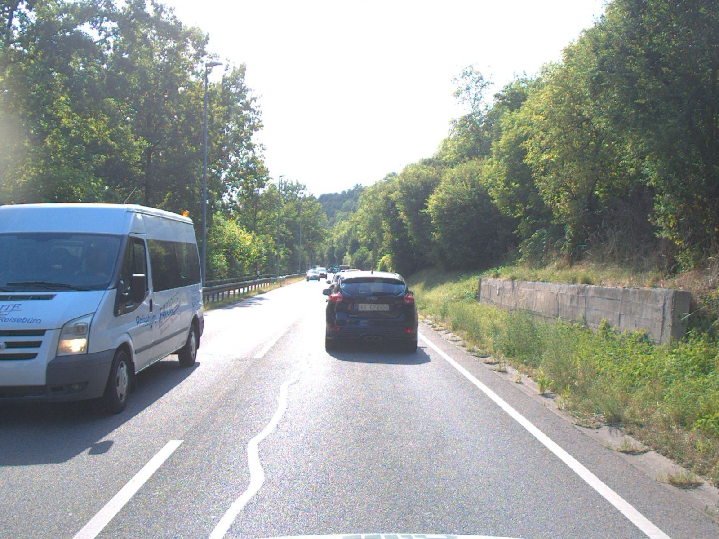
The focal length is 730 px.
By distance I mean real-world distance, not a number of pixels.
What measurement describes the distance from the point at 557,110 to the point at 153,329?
1554 cm

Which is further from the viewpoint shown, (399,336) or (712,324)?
(399,336)

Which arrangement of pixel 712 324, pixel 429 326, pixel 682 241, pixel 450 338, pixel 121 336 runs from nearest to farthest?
1. pixel 121 336
2. pixel 712 324
3. pixel 682 241
4. pixel 450 338
5. pixel 429 326

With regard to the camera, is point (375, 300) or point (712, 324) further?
point (375, 300)

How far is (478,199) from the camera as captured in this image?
3704 centimetres

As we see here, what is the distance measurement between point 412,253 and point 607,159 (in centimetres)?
3447

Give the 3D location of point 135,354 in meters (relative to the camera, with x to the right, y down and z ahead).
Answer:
(-2.83, 1.02, 9.17)

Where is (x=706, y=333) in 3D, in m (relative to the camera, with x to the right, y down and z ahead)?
(4.84, 0.84, 10.11)

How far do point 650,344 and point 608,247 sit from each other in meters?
8.64

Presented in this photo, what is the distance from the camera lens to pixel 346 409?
781 centimetres

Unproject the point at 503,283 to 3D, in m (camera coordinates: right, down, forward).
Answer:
(4.45, 0.42, 22.50)

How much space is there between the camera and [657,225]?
13.9m

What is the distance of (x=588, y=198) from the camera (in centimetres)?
2178

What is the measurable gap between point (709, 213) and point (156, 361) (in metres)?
10.1

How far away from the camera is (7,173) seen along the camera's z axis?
20.2 m

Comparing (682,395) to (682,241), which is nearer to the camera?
(682,395)

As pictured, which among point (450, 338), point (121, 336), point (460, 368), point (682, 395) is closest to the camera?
point (682, 395)

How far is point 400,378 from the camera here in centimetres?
1007

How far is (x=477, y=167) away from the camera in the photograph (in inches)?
1488

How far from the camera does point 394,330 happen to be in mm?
13128

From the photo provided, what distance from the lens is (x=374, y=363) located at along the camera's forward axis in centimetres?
1164

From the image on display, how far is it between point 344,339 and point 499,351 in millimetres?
2867

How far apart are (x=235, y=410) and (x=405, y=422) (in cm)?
188
